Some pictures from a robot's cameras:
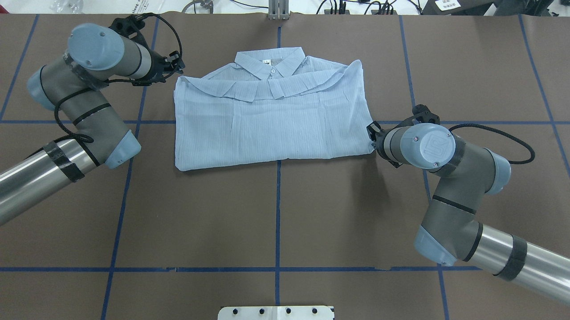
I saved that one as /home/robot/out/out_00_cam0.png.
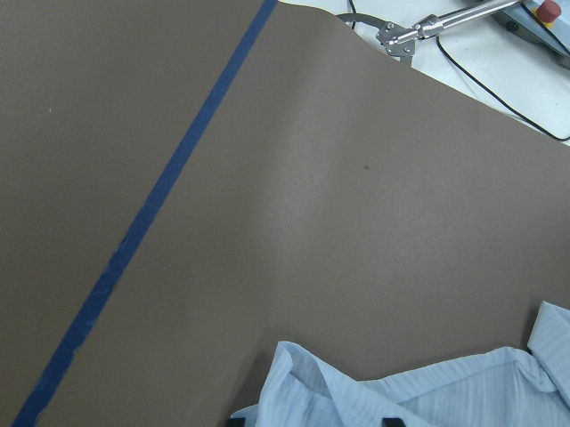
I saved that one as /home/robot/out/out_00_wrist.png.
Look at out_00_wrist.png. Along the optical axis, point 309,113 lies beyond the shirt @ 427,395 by 5.9 cm.
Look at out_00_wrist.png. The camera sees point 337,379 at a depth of 22.1 cm.
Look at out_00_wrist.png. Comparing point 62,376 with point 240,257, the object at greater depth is point 240,257.
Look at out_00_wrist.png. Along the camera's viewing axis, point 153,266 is 23.7 cm out.
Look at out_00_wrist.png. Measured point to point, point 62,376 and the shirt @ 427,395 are 20.3 cm apart.
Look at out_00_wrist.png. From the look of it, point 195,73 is 29.5 cm from the camera.
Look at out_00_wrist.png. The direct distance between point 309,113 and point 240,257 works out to 12.5 cm.
